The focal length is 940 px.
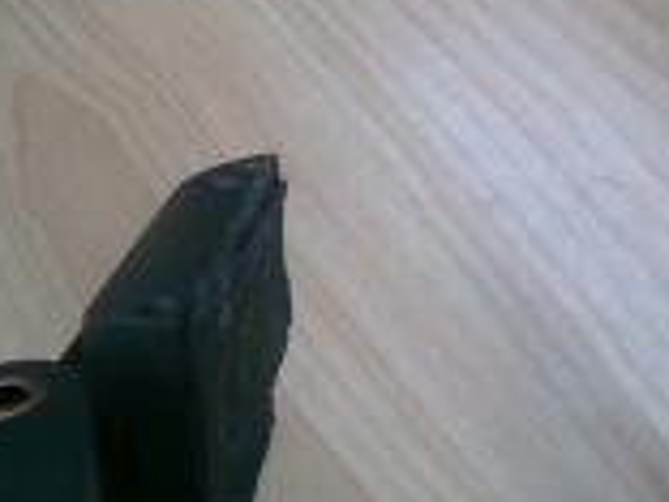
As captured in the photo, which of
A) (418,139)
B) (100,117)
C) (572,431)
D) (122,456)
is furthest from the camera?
(100,117)

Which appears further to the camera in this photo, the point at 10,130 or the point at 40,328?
the point at 10,130

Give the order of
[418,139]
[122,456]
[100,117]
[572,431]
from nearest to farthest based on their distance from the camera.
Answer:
[122,456], [572,431], [418,139], [100,117]

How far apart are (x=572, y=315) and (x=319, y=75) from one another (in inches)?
2.91

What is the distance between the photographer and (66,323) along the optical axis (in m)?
0.186

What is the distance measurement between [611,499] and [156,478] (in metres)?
0.097

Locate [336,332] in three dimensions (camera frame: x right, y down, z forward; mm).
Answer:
(1, 14, 170)

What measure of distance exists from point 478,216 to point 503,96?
0.087 feet

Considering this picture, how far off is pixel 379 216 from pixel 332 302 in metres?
0.019

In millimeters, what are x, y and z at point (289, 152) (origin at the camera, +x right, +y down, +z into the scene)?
(-8, -20, 189)

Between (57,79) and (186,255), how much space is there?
0.489 feet

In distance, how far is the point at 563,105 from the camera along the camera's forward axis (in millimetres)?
177

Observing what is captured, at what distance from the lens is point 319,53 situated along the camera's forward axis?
19.7cm

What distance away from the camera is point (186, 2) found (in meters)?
0.212

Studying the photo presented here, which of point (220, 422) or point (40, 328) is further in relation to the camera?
point (40, 328)

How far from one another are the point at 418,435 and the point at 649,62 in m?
0.084

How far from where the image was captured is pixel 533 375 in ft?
0.518

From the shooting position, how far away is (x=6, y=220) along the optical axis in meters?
0.200

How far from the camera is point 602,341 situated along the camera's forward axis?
0.515ft

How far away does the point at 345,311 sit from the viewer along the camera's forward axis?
17.2cm

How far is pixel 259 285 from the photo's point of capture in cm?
8.6

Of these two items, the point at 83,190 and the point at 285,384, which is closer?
the point at 285,384

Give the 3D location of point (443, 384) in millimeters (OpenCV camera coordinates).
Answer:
(19, 23, 161)
